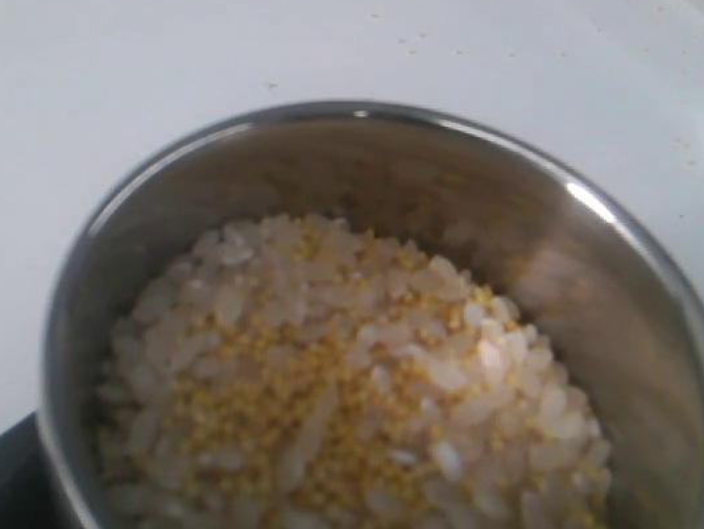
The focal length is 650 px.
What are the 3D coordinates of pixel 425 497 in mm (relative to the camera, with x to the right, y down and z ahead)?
(8, 26, 74)

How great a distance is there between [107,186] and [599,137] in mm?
145

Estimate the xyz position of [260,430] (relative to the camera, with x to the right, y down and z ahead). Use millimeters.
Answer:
(-12, 22, 87)

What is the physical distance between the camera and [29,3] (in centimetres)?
20.5

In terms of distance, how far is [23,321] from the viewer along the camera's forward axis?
0.465 feet

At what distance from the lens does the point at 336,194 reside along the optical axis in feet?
0.369

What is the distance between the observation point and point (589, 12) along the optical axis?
24.3 centimetres

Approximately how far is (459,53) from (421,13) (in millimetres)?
24

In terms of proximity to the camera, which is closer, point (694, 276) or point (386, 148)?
point (386, 148)

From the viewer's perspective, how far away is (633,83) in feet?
0.721

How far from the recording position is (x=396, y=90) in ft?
0.664

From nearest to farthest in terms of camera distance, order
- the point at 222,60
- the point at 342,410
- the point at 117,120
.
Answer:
the point at 342,410 < the point at 117,120 < the point at 222,60

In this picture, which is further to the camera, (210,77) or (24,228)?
(210,77)

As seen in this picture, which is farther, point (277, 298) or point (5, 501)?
point (277, 298)

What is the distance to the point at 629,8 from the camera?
248 millimetres

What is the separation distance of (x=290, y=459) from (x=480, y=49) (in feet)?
0.585

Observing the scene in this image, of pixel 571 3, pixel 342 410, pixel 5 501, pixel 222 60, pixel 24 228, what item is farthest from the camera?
pixel 571 3

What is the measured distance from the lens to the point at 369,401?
9.1 cm

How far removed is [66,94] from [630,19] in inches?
7.88

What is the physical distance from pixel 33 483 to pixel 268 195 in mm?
56

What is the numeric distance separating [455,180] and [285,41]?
126 mm

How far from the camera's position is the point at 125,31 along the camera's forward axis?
0.203m

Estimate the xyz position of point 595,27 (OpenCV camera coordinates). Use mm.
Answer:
(89, -87, 238)
